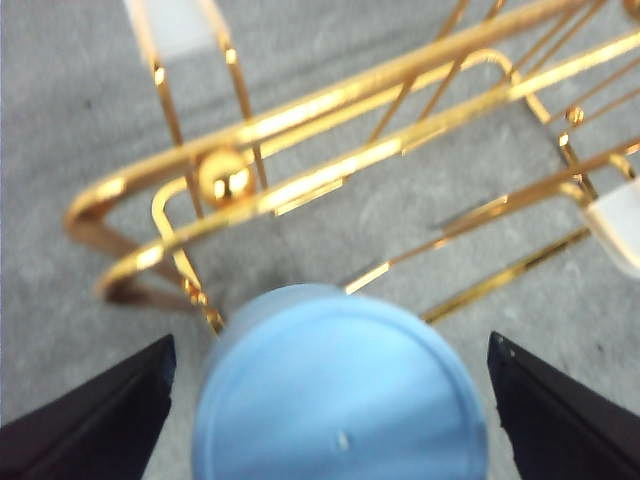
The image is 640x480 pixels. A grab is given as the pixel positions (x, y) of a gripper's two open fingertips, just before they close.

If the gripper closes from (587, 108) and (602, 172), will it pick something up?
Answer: No

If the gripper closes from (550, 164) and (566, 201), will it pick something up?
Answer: Yes

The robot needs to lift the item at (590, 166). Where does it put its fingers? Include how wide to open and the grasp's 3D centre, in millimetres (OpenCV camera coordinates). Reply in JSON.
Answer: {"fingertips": [[554, 159], [572, 203]], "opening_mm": 28, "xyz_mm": [135, -34, 267]}

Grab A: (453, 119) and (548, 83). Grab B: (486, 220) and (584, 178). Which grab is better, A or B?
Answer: B

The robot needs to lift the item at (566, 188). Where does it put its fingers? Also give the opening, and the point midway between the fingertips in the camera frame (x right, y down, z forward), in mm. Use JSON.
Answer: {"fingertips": [[517, 174], [549, 239]], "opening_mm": 34, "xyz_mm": [93, -15, 211]}

